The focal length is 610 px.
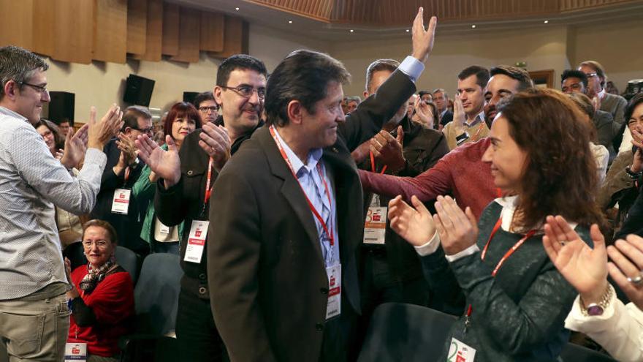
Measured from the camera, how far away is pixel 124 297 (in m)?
3.17

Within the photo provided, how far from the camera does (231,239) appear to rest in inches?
60.1

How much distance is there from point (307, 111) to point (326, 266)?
44 cm

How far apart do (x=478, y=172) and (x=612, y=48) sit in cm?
849

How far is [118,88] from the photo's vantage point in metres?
8.62

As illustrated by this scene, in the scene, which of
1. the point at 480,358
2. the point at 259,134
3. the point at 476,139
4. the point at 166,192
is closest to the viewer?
the point at 480,358

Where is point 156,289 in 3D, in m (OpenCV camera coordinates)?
(-0.86, 0.57, 3.20)

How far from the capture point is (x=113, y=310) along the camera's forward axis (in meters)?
3.11

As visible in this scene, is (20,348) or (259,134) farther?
(20,348)

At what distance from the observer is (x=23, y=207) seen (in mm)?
2184

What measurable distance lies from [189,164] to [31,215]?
23.4 inches

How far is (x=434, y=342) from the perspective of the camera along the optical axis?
1.88m

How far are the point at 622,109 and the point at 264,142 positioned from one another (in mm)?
4444

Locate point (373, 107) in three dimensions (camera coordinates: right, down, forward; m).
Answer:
(0.18, -0.25, 2.06)

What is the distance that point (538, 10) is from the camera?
9172mm

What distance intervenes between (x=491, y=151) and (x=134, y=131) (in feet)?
10.2

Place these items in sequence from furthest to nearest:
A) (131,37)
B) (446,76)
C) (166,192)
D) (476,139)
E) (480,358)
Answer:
(446,76) → (131,37) → (476,139) → (166,192) → (480,358)

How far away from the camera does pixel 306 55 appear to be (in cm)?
169

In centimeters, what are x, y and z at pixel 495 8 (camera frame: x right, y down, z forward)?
(271, -268, 947)

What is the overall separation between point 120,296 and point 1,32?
5.30 m

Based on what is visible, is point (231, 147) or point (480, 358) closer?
point (480, 358)

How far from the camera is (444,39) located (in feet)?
34.7

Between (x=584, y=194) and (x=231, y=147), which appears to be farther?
(x=231, y=147)
